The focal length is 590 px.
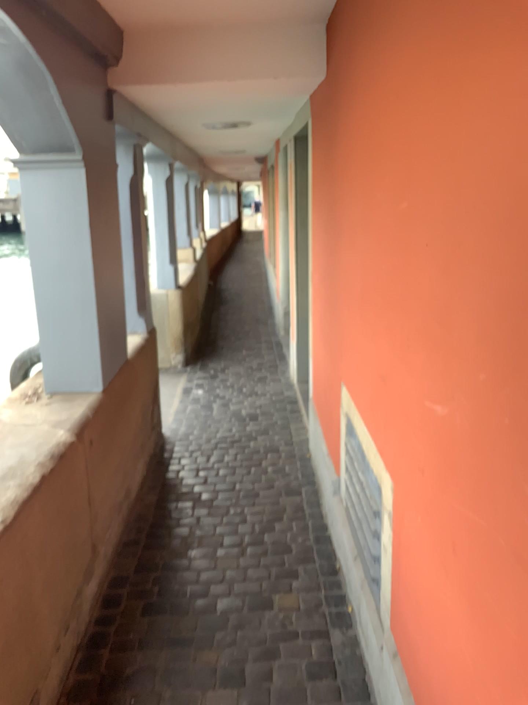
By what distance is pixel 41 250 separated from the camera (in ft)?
7.91

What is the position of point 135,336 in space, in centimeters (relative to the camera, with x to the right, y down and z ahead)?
(-74, -5, 342)

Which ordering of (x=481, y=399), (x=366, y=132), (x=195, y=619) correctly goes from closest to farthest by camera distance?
(x=481, y=399), (x=366, y=132), (x=195, y=619)

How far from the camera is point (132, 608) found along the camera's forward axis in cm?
225

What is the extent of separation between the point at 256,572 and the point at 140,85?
7.14 feet

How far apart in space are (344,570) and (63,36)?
85.7 inches

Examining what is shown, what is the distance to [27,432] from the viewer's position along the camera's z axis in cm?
208

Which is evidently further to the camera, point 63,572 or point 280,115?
point 280,115

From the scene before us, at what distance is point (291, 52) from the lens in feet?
8.59

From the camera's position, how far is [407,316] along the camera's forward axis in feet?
4.67

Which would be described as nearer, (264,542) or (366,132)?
(366,132)

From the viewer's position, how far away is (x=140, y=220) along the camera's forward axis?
344 cm

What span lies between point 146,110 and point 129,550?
227 centimetres

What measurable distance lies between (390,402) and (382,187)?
1.94 feet

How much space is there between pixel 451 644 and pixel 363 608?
1.03 m

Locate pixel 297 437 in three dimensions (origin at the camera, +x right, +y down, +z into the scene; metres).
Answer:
(0.22, 0.61, 3.85)

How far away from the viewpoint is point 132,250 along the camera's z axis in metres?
3.39

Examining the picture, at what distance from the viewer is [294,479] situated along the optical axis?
327cm

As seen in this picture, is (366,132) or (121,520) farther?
(121,520)

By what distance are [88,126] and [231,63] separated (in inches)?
29.6

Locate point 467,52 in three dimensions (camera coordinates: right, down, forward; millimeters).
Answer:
(334, -476, 963)

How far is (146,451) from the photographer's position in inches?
133

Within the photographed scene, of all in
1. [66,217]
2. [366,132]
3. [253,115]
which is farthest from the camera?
[253,115]
